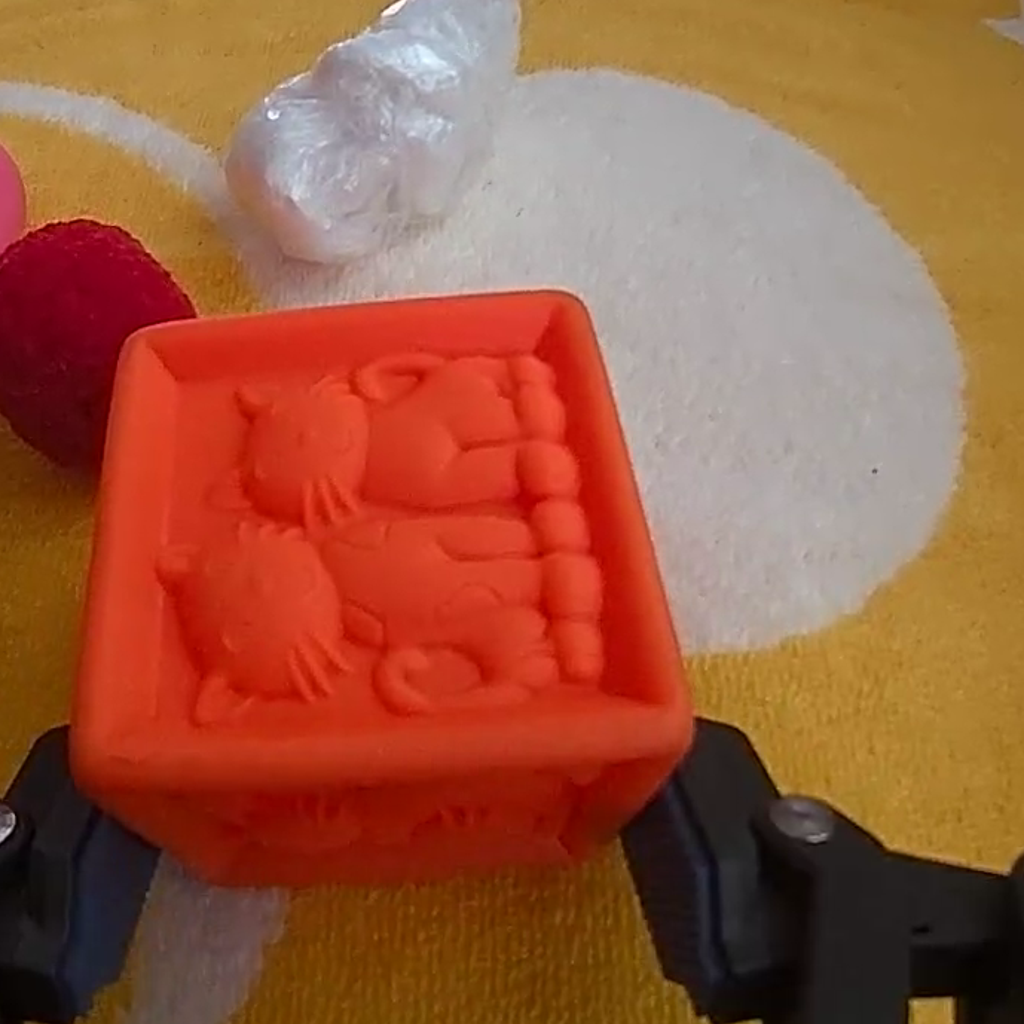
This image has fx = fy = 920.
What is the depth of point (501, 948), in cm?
10.1
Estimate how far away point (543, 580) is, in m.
0.08
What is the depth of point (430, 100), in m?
0.16
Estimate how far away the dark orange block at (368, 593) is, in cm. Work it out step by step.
Physical span ≈ 5.1 cm
Edges: (86, 622), (655, 565)
Span in pixels = √((655 - 86)² + (622 - 565)²) = 572 px
Distance = focal length × physical span / span in pixels = 920 × 5.1 / 572 = 8.2 cm
